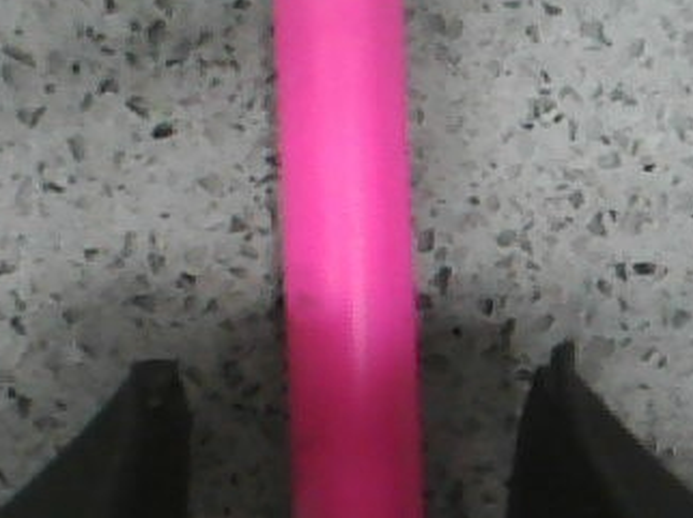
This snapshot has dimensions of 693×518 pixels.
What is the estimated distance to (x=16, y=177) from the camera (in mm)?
132

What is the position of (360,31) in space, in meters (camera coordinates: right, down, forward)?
(0.002, -0.027, 0.122)

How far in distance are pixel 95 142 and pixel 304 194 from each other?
0.094ft

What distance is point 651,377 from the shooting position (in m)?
0.14

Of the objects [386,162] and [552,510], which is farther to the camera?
[386,162]

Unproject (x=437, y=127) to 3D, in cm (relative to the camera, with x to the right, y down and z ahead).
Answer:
(1.2, -1.7, 13.8)

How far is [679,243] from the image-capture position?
0.464 feet

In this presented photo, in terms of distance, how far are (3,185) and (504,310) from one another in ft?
0.21

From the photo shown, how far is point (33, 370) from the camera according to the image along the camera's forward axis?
0.13 metres

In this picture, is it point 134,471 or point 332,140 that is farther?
point 332,140

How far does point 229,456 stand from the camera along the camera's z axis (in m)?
0.14

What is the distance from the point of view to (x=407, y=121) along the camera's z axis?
138 millimetres

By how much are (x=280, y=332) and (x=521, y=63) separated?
48 mm

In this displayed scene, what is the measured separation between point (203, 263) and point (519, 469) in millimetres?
46

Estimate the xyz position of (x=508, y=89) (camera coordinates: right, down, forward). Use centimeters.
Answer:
(2.2, -2.3, 13.9)

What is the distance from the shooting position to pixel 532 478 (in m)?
0.11

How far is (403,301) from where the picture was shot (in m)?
0.13

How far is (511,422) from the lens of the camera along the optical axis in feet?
0.46

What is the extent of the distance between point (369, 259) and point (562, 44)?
1.68 inches
